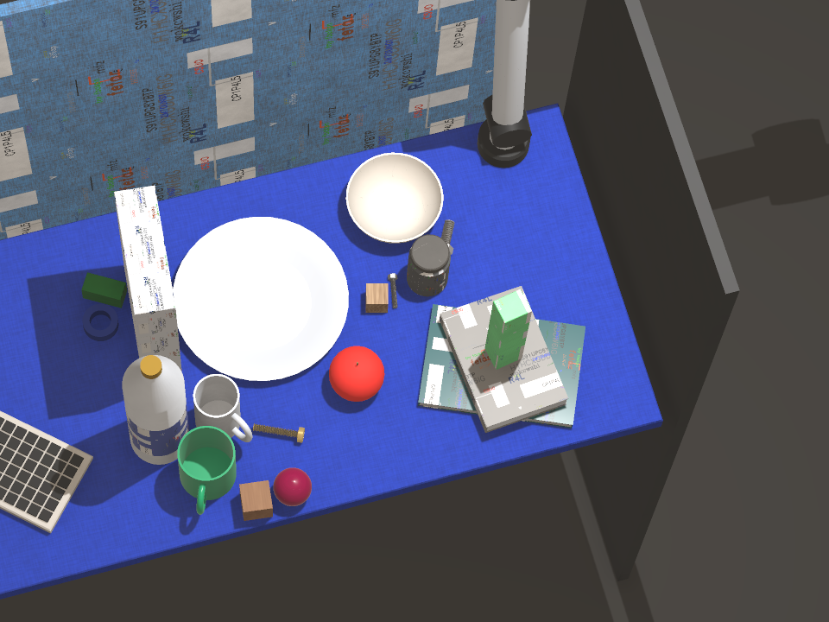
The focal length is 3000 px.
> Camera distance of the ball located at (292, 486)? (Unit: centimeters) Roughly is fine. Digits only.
439
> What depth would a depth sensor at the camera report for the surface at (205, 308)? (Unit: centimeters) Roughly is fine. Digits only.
453
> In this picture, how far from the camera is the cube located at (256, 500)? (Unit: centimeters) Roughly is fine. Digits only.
439
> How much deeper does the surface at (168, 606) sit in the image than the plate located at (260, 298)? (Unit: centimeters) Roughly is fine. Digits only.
72
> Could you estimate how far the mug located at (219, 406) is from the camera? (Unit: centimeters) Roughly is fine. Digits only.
448
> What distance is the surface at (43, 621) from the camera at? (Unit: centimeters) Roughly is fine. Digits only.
525
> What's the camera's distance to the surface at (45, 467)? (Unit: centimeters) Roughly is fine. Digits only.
442
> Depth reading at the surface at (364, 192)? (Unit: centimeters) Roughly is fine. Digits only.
460
